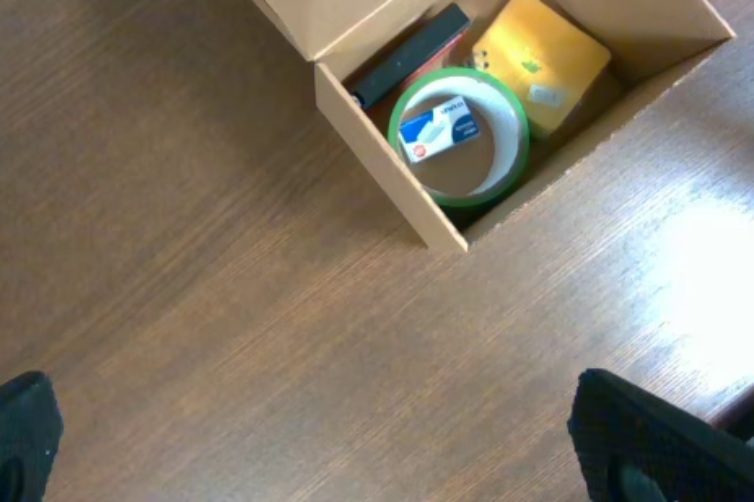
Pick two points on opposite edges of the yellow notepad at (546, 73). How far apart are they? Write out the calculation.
True size ≈ 7.8 cm
Opposite edges: (489, 29), (579, 99)
Size in pixels = √((579 − 489)² + (99 − 29)²) = 114 px
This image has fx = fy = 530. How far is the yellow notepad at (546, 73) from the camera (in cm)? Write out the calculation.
Depth = focal length × true size / size in pixels = 530 × 7.8 / 114 = 36.3 cm
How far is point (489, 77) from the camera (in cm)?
34.1
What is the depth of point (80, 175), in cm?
39.0
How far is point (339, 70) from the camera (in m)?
0.352
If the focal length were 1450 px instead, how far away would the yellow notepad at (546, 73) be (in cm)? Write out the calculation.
Depth = focal length × true size / size in pixels = 1450 × 7.8 / 114 = 99.2 cm
